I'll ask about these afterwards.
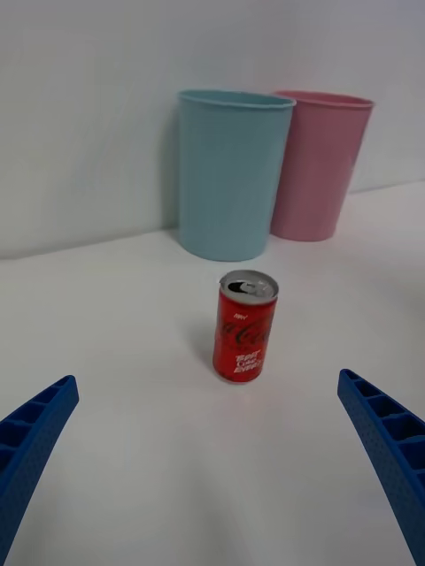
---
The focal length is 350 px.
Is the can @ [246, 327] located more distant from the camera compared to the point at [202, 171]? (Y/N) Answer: N
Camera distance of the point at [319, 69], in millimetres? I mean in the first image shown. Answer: 619 mm
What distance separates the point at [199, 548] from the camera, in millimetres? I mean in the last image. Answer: 222 mm
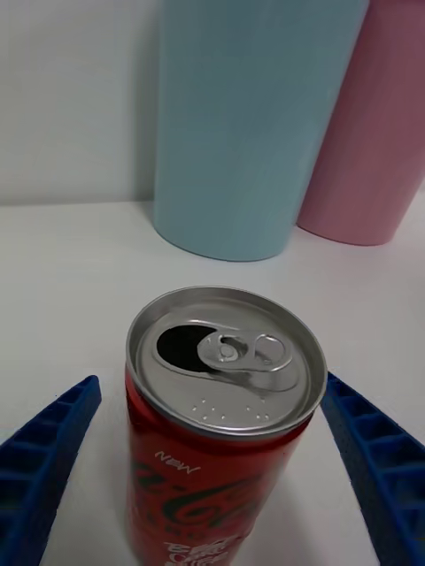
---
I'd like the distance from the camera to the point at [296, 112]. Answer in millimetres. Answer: 256 mm
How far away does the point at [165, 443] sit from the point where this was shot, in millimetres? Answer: 79 mm
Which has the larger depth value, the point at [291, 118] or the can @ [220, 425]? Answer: the point at [291, 118]
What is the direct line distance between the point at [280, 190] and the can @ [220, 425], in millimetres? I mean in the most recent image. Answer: 254 mm
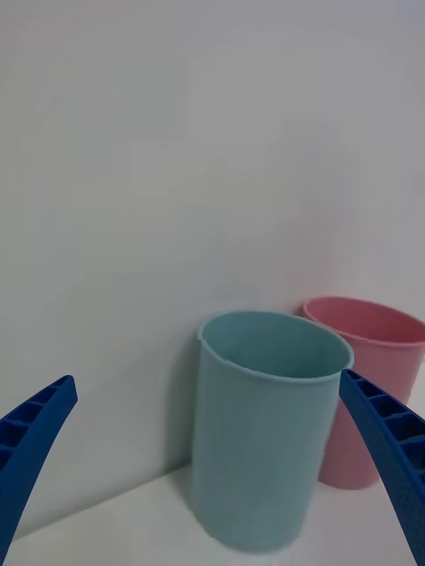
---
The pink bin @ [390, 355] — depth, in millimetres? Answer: 401 mm
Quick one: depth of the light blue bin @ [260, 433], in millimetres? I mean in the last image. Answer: 327 mm
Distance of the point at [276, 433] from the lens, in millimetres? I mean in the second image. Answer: 76 mm
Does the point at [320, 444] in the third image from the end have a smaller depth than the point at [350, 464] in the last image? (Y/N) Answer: Y
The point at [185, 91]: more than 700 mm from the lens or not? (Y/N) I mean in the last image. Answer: N
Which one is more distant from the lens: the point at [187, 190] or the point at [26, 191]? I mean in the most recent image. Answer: the point at [187, 190]
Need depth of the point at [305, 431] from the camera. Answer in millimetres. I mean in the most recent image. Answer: 332 mm
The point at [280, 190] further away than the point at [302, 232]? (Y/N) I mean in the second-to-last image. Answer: N
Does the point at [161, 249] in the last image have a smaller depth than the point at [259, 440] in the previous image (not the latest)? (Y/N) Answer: N
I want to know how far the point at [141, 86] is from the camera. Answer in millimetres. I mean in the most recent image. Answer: 320 mm
